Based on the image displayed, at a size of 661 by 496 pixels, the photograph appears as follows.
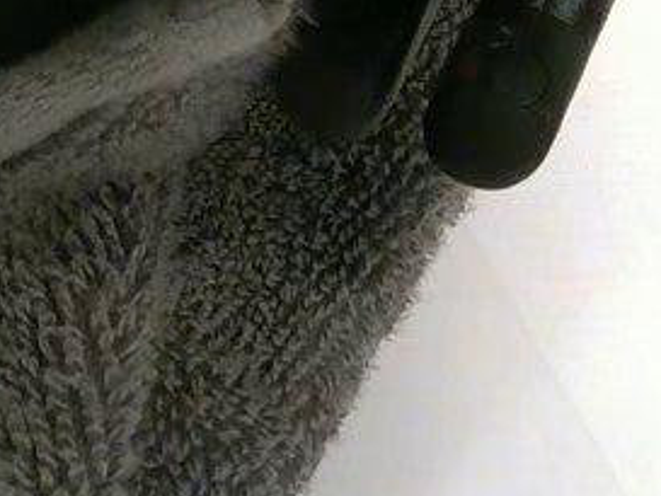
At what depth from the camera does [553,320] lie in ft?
0.61

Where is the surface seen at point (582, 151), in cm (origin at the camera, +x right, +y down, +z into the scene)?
(5.2, -2.1, 20.9)

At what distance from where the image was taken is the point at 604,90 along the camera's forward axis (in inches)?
8.71

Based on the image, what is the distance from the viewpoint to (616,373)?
0.635 ft

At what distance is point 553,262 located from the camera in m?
0.19

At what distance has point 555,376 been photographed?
0.18 m

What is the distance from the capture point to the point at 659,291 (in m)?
0.21

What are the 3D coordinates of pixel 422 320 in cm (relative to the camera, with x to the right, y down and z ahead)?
(1.5, 1.2, 16.6)

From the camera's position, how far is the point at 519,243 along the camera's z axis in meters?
0.19

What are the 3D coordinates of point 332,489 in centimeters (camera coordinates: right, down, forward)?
(0.0, 3.5, 14.5)

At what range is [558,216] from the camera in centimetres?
19.7

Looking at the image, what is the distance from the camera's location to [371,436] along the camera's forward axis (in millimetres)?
152
